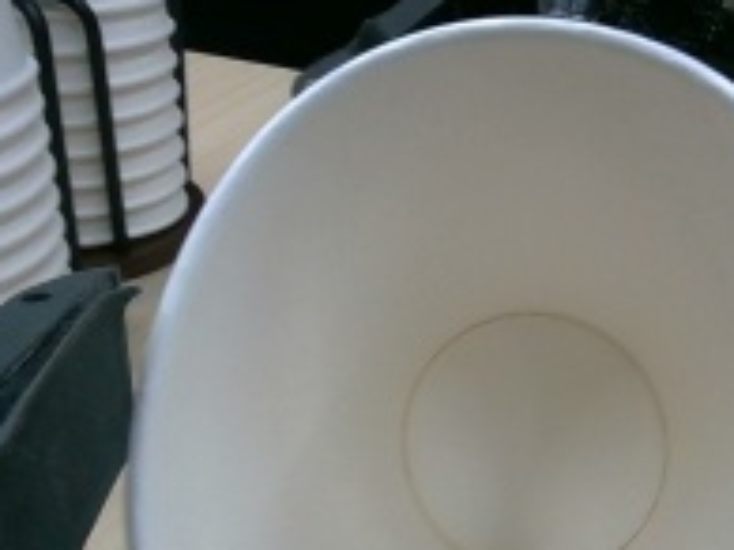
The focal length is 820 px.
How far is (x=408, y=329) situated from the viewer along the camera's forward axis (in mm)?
121

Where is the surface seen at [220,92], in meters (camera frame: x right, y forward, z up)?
(-0.102, 0.572, 0.128)

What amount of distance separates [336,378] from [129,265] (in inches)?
10.69

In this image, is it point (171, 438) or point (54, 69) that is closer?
point (171, 438)

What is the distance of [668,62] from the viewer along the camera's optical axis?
9.2cm

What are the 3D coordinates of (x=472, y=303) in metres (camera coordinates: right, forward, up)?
(0.016, 0.122, -0.004)

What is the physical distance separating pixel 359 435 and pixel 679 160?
0.06m

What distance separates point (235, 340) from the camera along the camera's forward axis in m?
0.11

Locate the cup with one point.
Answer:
(525, 435)

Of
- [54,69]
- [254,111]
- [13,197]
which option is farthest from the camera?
[254,111]

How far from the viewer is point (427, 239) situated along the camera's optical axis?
4.30 inches

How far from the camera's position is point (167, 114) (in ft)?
1.21

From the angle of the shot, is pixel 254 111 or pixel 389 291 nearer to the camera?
pixel 389 291

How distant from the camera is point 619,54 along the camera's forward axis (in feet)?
0.30

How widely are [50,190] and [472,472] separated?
22.1 centimetres

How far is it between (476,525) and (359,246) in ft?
0.15

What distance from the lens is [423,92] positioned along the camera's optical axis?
4.03 inches

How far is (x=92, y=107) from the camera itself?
13.02 inches
